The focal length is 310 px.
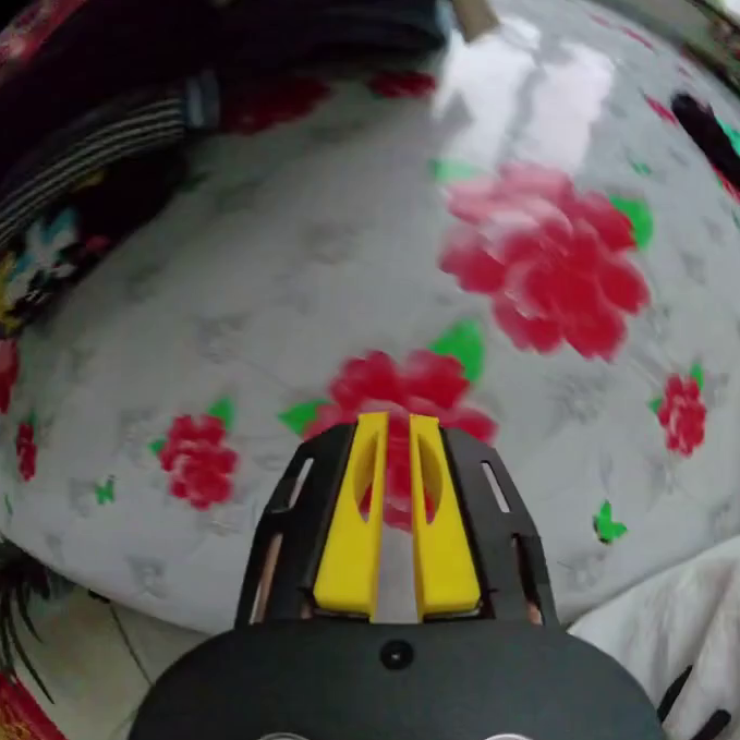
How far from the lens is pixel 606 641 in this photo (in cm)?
15.2

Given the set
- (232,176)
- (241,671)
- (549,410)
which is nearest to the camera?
(241,671)

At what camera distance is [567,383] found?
215 mm

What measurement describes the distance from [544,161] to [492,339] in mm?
222

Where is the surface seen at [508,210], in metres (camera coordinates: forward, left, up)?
(0.245, -0.121, 0.150)

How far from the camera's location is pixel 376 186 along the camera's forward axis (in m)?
0.262

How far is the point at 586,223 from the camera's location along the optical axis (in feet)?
0.774

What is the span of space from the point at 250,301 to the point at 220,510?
178mm

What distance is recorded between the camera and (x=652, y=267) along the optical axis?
22.4cm

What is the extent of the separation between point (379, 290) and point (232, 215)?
17.5 centimetres

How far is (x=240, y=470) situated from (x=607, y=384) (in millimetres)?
317

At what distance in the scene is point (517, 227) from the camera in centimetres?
24.1

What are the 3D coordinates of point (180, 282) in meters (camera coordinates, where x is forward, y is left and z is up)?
(0.267, 0.185, 0.090)

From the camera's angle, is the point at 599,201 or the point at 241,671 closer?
the point at 241,671

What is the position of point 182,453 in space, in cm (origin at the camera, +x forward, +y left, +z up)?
(23.7, 16.8, -6.8)

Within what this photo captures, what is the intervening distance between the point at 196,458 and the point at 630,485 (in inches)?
15.01

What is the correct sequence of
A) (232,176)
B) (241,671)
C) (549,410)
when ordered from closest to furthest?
(241,671) → (549,410) → (232,176)

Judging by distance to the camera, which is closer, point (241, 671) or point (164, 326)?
point (241, 671)

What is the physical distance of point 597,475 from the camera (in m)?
0.197

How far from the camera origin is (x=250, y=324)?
250mm

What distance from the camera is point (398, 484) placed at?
214 millimetres

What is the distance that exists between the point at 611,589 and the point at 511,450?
17.6cm
